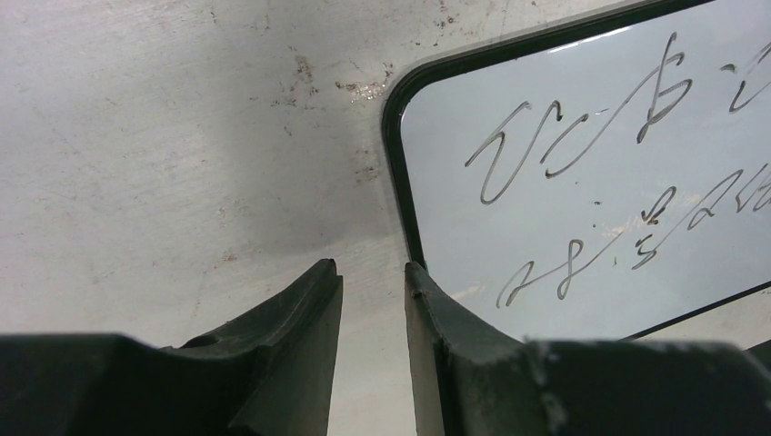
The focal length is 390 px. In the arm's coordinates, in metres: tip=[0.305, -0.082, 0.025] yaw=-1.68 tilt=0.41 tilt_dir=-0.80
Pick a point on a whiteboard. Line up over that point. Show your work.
Whiteboard: at (579, 143)
Going straight down, the gripper lands at: (359, 239)
Error right in the picture ≈ 0.095 m
Error up in the picture ≈ 0.035 m
Picture right, in the arm's axes = (cos(yaw), sin(yaw)) = (cos(-1.68), sin(-1.68)) = (-0.109, -0.994)
Picture up, in the arm's axes = (-sin(yaw), cos(yaw)) = (0.994, -0.109)
Move = error right × picture right + error up × picture up = 0.095 × (-0.109, -0.994) + 0.035 × (0.994, -0.109) = (0.024, -0.098) m
Goal = tip + move = (0.305, -0.082) + (0.024, -0.098) = (0.329, -0.180) m
Distance to move = √(0.024² + (-0.098)²) = 0.101 m
Lined up before the move (within 0.02 m)? 0.101 ≥ 0.02, so no
